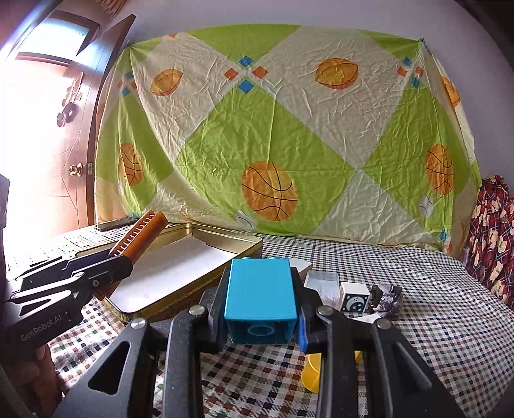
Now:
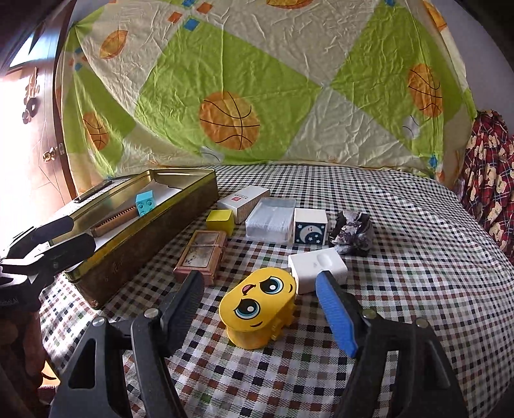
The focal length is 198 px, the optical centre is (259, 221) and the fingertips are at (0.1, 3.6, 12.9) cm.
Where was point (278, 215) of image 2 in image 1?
[326, 287]
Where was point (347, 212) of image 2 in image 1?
[381, 285]
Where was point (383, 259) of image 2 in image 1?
[409, 321]
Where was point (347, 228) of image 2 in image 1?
[385, 298]
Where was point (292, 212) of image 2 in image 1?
[339, 285]
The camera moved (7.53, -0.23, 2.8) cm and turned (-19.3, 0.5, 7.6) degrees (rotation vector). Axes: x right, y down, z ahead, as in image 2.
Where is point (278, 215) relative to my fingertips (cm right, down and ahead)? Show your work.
Same point in image 1: (326, 287)
Lens distortion: too large to triangulate
Depth by eye ≈ 24.4 cm
Right of the camera = (x - centre x) * depth / focal length = (278 - 259) * 24.4 / 198 = 2.3 cm
Down from the camera = (y - centre y) * depth / focal length = (215 - 221) * 24.4 / 198 = -0.7 cm
Offset = (right, down, depth) - fingertips = (2.3, -0.7, 24.4) - (0.1, 3.6, 12.9) = (2.2, -4.3, 11.5) cm
Between the fingers? no
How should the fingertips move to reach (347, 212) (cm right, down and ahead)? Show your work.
Same point in image 1: (381, 285)
Lens distortion: too large to triangulate
Depth by eye ≈ 22.9 cm
Right of the camera ≈ 11.0 cm
Down from the camera ≈ -1.2 cm
Offset = (right, down, depth) - fingertips = (11.0, -1.2, 22.9) - (0.1, 3.6, 12.9) = (10.9, -4.8, 10.0) cm
Between the fingers? no
